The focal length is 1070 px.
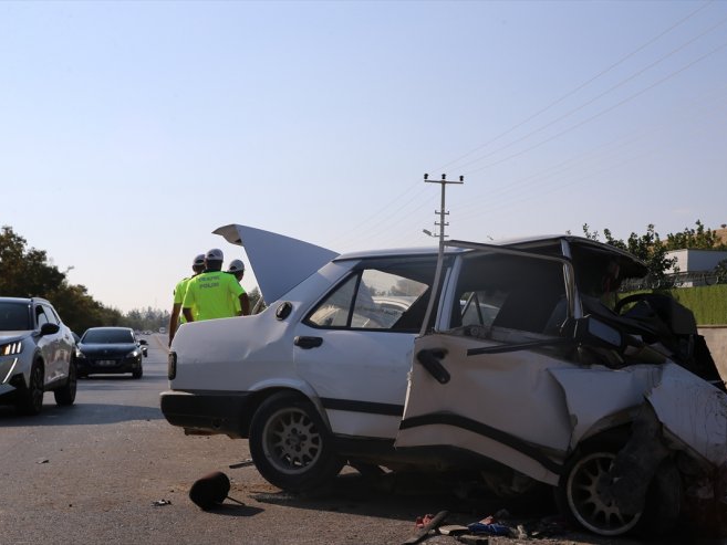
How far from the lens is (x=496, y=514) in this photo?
6.95 m

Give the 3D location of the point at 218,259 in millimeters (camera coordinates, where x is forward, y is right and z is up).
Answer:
(11538, -1564, 143)

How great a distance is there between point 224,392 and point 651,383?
349 centimetres

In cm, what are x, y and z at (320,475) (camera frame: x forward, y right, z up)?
(794, -32, -151)

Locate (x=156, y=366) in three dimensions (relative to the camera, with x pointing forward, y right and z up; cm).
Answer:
(4874, -943, -429)

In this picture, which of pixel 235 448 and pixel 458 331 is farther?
pixel 235 448

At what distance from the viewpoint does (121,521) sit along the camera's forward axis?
7.13 metres

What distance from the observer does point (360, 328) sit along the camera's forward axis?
7.98m

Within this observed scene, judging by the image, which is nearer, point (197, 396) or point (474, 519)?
point (474, 519)

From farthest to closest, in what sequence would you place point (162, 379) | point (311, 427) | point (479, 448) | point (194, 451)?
1. point (162, 379)
2. point (194, 451)
3. point (311, 427)
4. point (479, 448)

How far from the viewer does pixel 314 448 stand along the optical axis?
26.4 feet

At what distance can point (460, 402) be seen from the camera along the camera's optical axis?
675cm

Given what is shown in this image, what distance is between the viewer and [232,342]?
8.49m

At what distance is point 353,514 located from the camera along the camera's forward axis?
7395 mm

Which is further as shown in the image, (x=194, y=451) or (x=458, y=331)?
(x=194, y=451)

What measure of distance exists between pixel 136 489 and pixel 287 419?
1.41m

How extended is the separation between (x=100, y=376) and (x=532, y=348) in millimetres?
29079

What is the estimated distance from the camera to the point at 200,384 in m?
8.61

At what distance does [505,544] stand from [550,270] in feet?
6.57

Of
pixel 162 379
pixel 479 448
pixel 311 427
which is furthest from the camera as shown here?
pixel 162 379

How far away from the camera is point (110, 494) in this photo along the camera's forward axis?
8260 mm

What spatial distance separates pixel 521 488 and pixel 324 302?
2265 millimetres

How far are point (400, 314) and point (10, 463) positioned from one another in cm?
457
